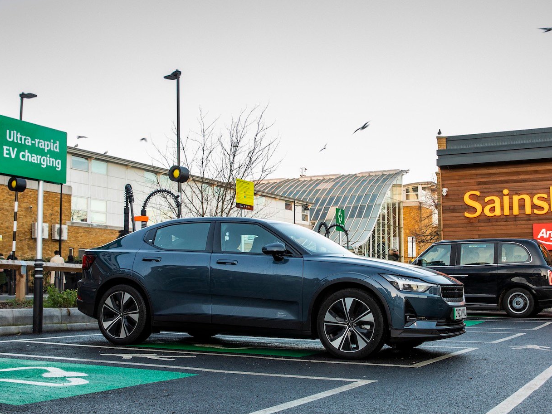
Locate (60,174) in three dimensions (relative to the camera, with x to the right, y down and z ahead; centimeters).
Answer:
(-358, -54, 1124)

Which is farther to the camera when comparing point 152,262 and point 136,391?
point 152,262

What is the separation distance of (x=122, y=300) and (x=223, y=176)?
17.3m

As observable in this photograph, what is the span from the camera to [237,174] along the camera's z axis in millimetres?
25431

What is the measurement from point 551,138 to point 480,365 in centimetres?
1905

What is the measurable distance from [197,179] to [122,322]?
18.8 metres

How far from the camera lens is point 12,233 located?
4136cm

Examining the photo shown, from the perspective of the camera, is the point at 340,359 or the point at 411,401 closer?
the point at 411,401

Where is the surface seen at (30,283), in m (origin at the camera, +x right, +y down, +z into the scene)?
(-10.20, 3.19, 28.22)

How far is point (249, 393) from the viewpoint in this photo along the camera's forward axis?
5344mm

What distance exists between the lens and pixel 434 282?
7.32m

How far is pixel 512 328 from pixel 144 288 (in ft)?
23.3

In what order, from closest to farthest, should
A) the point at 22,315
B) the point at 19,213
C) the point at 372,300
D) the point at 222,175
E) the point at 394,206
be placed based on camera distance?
1. the point at 372,300
2. the point at 22,315
3. the point at 222,175
4. the point at 19,213
5. the point at 394,206

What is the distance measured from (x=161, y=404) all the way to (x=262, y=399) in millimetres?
755

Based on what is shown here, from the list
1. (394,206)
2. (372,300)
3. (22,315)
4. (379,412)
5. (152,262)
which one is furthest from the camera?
(394,206)

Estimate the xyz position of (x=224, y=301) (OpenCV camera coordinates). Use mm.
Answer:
(-602, 1109, 7939)

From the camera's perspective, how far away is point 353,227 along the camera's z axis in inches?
2567

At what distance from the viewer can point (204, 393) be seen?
17.4ft

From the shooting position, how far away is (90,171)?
4616 cm

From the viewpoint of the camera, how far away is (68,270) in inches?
512

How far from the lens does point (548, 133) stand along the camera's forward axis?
24019 millimetres

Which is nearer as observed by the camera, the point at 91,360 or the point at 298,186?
the point at 91,360

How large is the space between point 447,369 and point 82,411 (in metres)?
3.68
